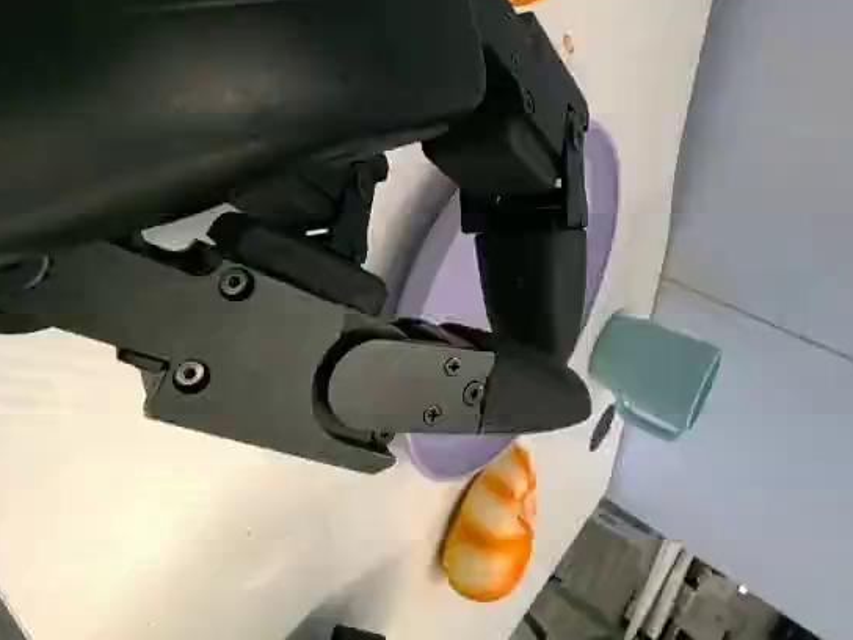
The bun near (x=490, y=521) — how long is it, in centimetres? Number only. 10.7
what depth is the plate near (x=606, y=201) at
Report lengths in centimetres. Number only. 36.0
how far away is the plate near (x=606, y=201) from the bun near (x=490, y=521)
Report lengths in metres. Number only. 0.221
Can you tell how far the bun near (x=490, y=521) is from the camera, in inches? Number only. 15.9
